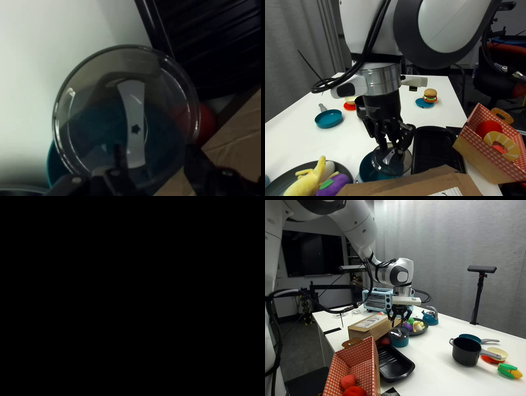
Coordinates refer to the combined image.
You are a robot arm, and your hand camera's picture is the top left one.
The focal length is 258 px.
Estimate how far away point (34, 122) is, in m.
0.267
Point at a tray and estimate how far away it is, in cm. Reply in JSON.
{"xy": [227, 42], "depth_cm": 26.3}
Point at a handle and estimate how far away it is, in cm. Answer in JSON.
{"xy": [134, 123], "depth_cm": 17.9}
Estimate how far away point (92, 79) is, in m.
0.181
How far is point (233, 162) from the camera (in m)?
0.199
